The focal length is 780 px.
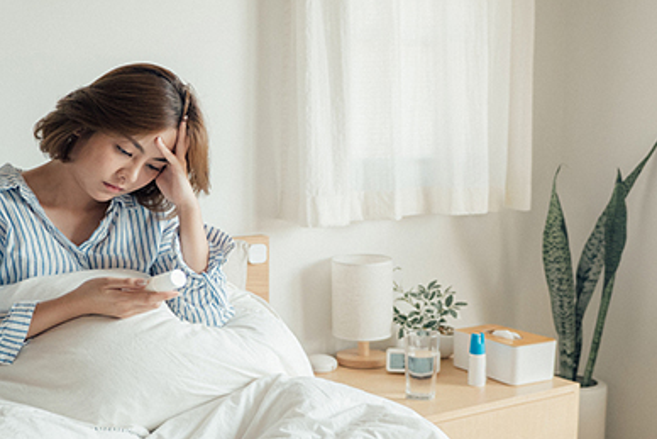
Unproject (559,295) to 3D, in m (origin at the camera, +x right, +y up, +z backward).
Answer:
(0.76, -0.25, -2.61)

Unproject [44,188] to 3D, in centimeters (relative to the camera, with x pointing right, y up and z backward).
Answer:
(-60, 6, -165)

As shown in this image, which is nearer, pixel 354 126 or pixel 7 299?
pixel 7 299

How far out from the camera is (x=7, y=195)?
156cm

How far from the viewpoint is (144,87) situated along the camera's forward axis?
1.55 meters

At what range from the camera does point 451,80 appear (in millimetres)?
2474

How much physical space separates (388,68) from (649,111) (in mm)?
997

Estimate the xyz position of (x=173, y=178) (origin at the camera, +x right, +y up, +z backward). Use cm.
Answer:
(-33, 9, -168)

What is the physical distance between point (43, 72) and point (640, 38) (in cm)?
198

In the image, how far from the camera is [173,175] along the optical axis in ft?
5.50

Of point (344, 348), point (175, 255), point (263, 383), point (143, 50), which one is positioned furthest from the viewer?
point (344, 348)

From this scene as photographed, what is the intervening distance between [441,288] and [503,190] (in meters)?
0.40

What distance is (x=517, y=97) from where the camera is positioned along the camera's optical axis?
2.65 m

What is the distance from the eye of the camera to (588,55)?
2.88m

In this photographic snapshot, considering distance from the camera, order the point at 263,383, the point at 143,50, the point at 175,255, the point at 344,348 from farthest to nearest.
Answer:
the point at 344,348
the point at 143,50
the point at 175,255
the point at 263,383

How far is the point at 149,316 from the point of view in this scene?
4.63 ft

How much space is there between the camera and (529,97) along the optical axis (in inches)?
105

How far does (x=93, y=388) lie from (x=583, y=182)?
2.16 metres

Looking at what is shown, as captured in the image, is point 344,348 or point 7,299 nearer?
point 7,299

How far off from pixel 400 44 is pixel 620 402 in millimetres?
1531

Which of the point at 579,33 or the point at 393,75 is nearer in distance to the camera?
the point at 393,75

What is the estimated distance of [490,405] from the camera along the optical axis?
6.83 feet

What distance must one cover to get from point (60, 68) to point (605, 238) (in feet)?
5.76
